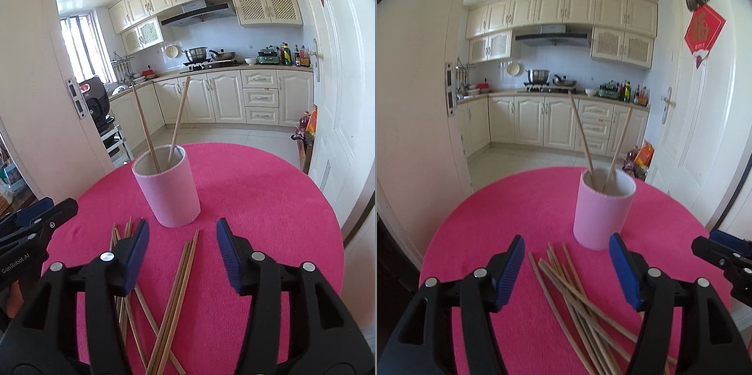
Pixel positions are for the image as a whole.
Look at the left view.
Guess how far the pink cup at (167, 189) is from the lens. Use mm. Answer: 236 millimeters
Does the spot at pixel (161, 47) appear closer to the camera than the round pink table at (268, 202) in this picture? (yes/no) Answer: No
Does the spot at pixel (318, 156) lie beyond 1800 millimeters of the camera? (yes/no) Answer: No
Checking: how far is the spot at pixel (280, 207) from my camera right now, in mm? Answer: 265 millimeters
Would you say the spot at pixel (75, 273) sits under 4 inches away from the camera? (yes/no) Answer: Yes
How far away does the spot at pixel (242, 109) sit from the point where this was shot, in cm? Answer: 191.9 centimeters
